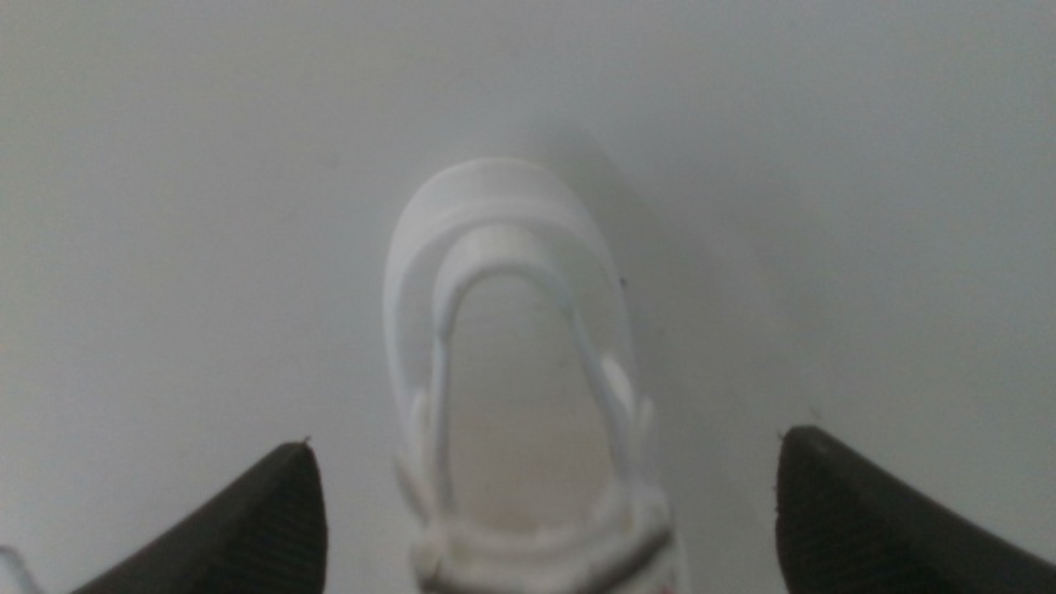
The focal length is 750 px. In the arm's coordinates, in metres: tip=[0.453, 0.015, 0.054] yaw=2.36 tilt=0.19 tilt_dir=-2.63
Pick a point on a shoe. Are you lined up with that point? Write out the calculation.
Shoe: at (520, 380)
Going straight down, the gripper lands at: (542, 400)
Error right in the picture ≈ -0.004 m
Error up in the picture ≈ 0.004 m
Picture right, in the arm's axes = (cos(yaw), sin(yaw)) = (cos(2.36), sin(2.36)) = (-0.710, 0.704)
Picture up, in the arm's axes = (-sin(yaw), cos(yaw)) = (-0.704, -0.710)
Move = error right · picture right + error up · picture up = -0.004 · (-0.710, 0.704) + 0.004 · (-0.704, -0.710) = (0.000, -0.006) m
New position = tip + move = (0.453, 0.015) + (0.000, -0.006) = (0.453, 0.009) m
Distance to move = √(0.000² + (-0.006)²) = 0.006 m
Lined up (within 0.02 m)? 0.006 < 0.02, so yes
